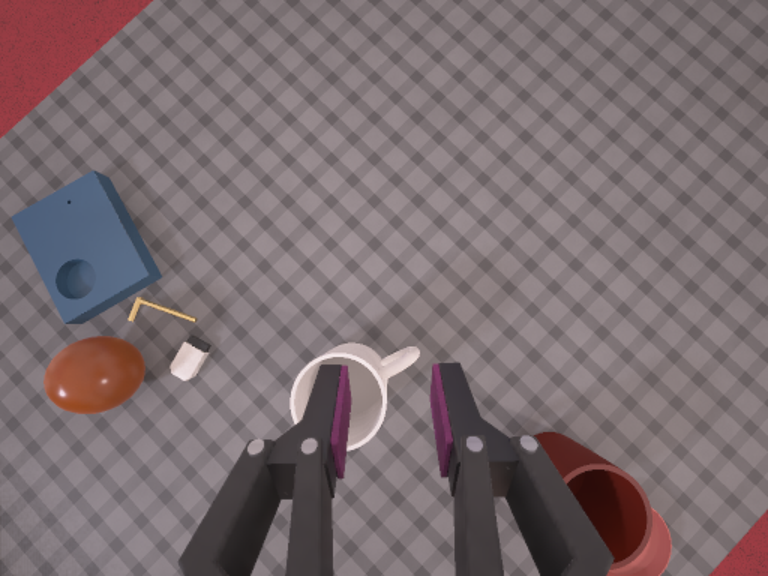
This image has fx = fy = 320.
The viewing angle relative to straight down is 5°.
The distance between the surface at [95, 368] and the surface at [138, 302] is 8 cm.
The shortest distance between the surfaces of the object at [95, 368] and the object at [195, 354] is 2 cm.
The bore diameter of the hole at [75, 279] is 4 cm.
